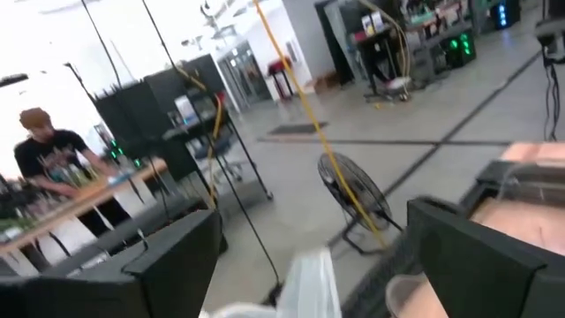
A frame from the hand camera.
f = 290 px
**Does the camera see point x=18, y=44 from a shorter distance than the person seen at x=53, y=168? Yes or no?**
no

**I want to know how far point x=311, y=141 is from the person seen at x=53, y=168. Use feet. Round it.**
about 9 feet

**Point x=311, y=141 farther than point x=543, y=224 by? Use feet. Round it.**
about 12 feet

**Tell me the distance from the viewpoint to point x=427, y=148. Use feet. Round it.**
about 8 feet

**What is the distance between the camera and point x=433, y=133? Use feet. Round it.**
about 9 feet

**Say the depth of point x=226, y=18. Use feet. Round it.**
about 16 feet

